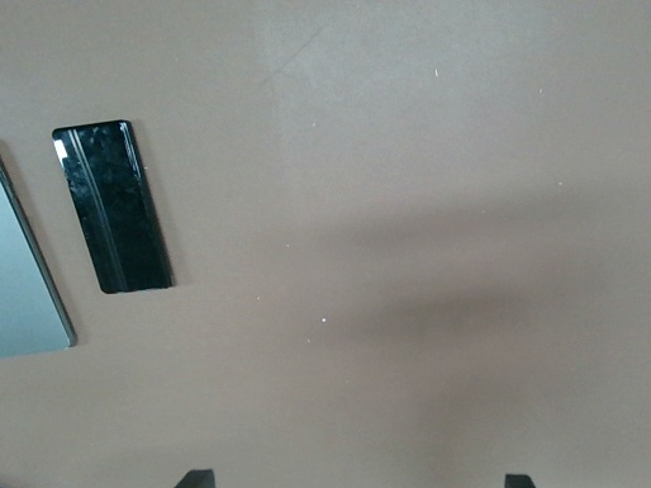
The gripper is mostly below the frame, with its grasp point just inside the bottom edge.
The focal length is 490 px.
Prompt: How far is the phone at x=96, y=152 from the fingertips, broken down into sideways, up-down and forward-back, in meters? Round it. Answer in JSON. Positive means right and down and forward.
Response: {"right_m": -0.26, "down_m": -0.17, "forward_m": 0.30}

